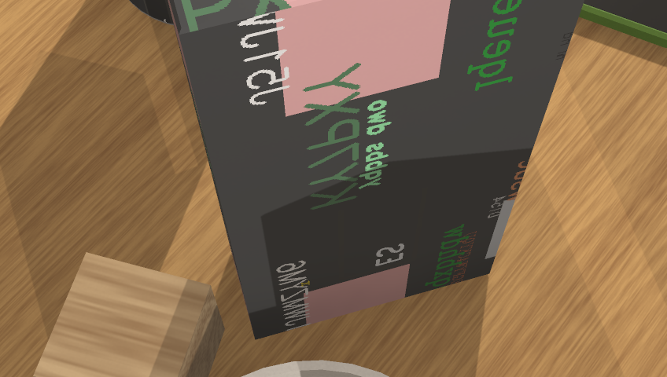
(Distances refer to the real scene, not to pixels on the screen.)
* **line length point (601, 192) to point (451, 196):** 4.2 inches
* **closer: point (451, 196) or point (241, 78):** point (241, 78)
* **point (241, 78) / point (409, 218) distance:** 4.0 inches
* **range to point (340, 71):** 8.4 inches
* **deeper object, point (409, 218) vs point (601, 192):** point (601, 192)
